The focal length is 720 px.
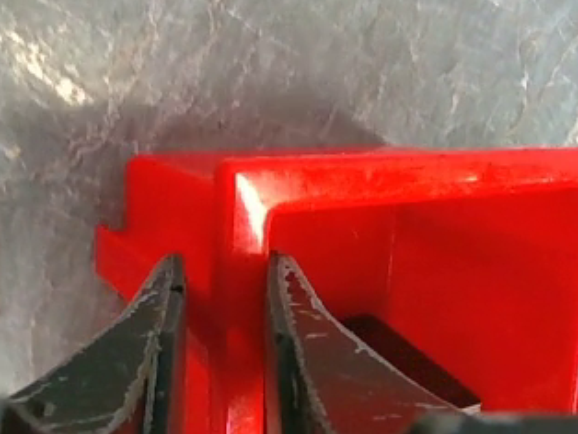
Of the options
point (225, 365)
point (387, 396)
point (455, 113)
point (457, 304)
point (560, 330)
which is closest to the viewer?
point (387, 396)

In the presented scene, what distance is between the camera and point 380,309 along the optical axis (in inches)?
10.51

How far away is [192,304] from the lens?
0.369 ft

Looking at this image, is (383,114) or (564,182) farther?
(383,114)

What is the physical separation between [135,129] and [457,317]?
121 millimetres

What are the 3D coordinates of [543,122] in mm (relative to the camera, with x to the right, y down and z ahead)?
(103, -39, 298)

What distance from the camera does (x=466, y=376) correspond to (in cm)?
24.2

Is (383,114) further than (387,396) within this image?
Yes

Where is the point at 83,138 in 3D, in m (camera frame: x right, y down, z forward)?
(-0.056, -0.021, 0.193)

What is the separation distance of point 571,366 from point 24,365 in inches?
6.02

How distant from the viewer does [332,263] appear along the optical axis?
250 mm

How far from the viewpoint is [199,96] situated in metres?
0.210

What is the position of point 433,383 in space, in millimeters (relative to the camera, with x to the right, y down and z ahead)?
(45, 52, 233)

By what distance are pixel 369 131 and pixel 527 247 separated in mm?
64

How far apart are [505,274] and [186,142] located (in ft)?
0.343

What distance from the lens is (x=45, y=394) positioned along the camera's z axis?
0.252 ft

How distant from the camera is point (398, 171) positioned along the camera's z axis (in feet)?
0.514

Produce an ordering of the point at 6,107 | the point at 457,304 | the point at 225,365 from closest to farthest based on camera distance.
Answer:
the point at 225,365, the point at 6,107, the point at 457,304

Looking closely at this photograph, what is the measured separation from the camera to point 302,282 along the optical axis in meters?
0.125

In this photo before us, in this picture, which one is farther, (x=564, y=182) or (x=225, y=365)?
(x=564, y=182)

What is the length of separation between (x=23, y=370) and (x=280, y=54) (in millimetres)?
120

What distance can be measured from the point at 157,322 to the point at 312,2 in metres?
0.150

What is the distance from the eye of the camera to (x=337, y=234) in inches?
9.79
